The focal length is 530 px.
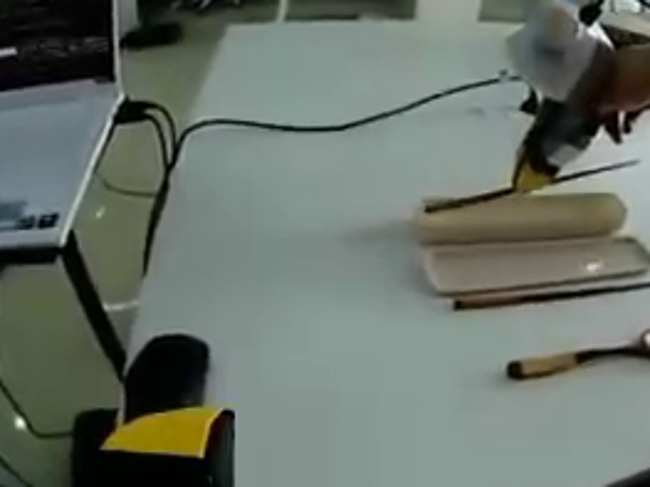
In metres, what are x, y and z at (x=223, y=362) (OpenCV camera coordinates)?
(-0.086, 0.096, 0.418)

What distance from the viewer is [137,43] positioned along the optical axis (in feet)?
14.564

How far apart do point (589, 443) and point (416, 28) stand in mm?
1113

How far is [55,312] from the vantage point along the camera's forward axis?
5.404ft

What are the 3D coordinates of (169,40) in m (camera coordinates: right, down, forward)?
(-1.523, -1.759, 4.428)

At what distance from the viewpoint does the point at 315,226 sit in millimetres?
557

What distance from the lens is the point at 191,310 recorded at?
1.522 feet

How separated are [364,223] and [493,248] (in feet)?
0.454

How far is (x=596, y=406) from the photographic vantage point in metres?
0.352

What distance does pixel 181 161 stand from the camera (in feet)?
2.230

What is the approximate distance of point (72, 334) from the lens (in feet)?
5.160

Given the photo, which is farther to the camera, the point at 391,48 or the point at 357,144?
the point at 391,48

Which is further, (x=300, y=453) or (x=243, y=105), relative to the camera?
(x=243, y=105)

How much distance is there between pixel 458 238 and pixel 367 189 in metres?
0.135

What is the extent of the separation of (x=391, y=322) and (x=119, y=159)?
2.456m

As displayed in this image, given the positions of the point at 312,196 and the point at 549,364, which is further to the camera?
the point at 312,196

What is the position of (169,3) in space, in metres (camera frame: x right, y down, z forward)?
(-1.880, -2.523, 5.235)

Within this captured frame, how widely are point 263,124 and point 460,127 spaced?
0.969ft

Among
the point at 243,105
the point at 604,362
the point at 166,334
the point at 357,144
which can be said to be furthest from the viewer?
the point at 243,105

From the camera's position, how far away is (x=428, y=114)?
78.0 cm

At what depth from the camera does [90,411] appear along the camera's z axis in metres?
1.342

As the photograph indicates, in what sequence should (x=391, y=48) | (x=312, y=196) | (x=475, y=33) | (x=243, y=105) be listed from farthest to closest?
(x=475, y=33) > (x=391, y=48) > (x=243, y=105) > (x=312, y=196)

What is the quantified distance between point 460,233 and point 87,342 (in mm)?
1412
